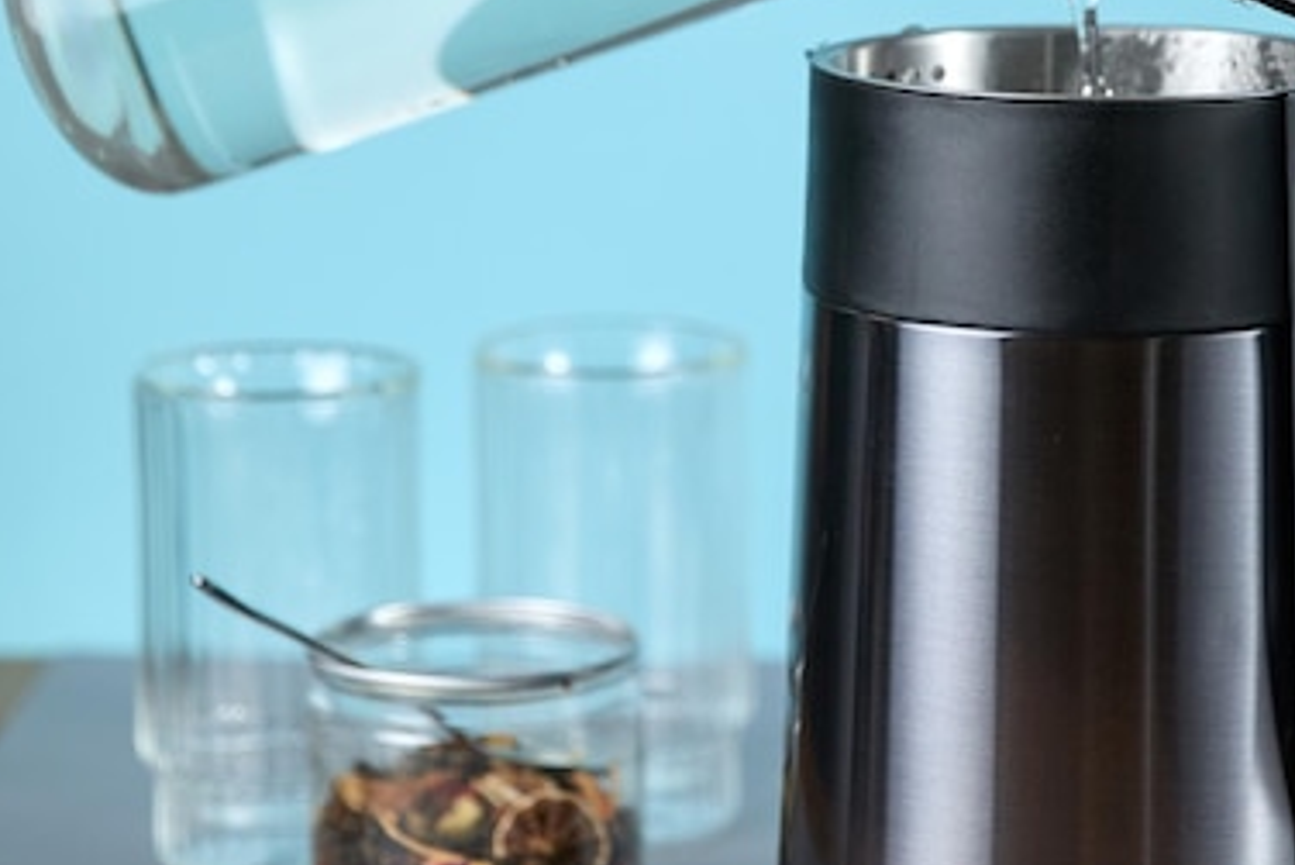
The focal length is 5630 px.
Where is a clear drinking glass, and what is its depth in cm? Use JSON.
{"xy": [277, 542], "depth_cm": 136.1}
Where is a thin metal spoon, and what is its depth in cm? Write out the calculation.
Position in the image: (315, 646)
Edges: (191, 577), (480, 746)
Span in pixels = sqrt((480 - 191)^2 + (746 - 577)^2) = 335 px
Actual span ≈ 7.6 cm
Distance from the camera = focal length * actual span / span in pixels = 5630 * 7.6 / 335 = 127.7 cm
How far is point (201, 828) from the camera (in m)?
1.344
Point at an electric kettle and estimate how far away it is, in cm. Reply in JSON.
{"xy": [1158, 449], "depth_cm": 110.5}
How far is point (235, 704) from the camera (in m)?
1.358
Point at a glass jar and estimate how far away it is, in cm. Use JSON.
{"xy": [477, 794], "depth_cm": 124.6}
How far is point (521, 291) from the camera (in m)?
1.668
